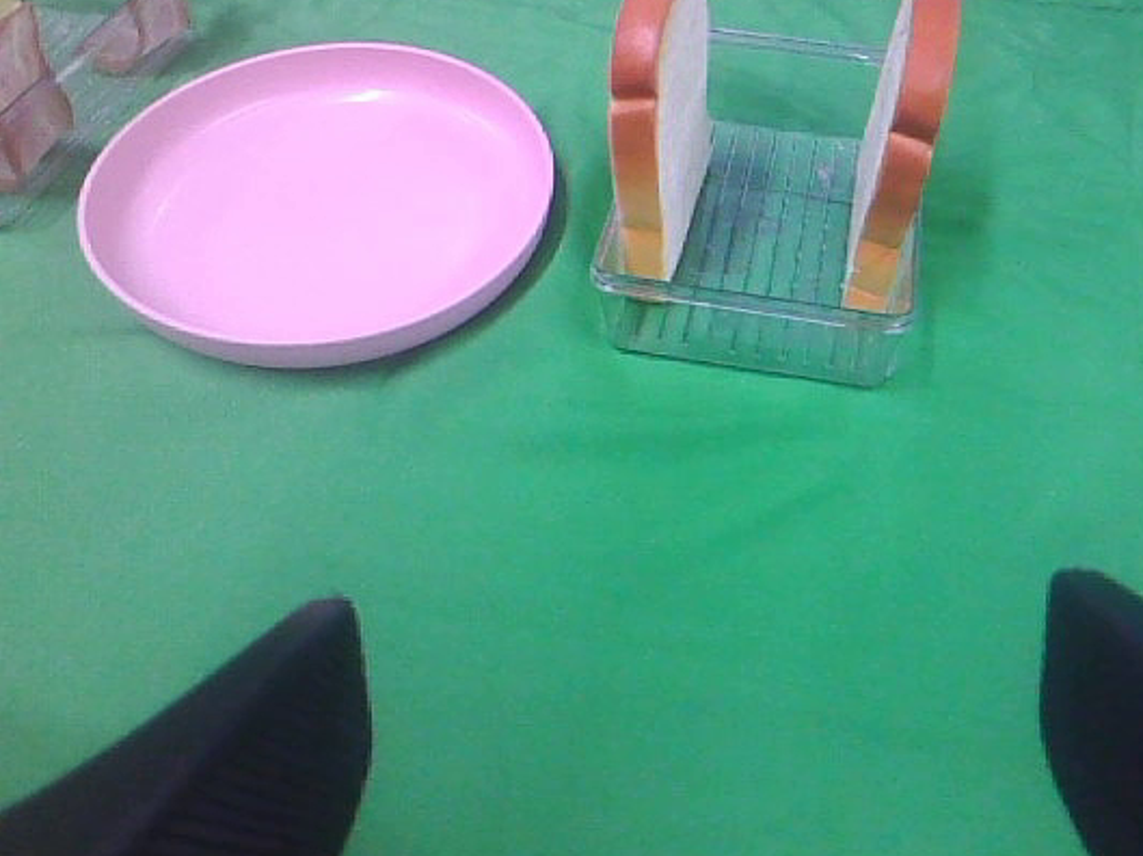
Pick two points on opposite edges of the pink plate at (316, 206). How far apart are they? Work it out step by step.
Real size ≈ 20.3 cm
Edge pixels: (83, 245), (552, 167)
Size in the image = √((552 − 83)² + (245 − 167)²) = 475 px
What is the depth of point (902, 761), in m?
0.358
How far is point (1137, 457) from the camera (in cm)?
44.0
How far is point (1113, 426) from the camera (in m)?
0.450
